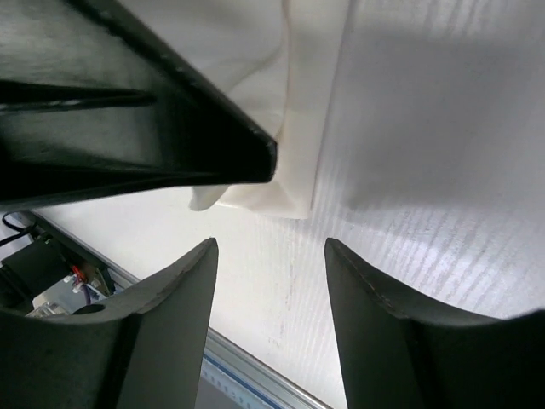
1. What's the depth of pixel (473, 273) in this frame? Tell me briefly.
Pixel (473, 273) sits about 14.7 cm away.
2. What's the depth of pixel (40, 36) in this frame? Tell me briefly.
Pixel (40, 36) sits about 7.7 cm away.
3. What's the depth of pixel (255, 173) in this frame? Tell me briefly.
Pixel (255, 173) sits about 9.2 cm away.
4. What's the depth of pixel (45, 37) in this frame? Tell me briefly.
Pixel (45, 37) sits about 7.7 cm away.
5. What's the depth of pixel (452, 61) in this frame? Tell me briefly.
Pixel (452, 61) sits about 10.8 cm away.
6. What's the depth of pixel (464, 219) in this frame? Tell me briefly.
Pixel (464, 219) sits about 13.5 cm away.
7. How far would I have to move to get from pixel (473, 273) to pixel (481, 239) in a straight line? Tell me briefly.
Best guess: 2.1 cm.
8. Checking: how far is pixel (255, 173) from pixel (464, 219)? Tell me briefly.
Looks like 9.5 cm.
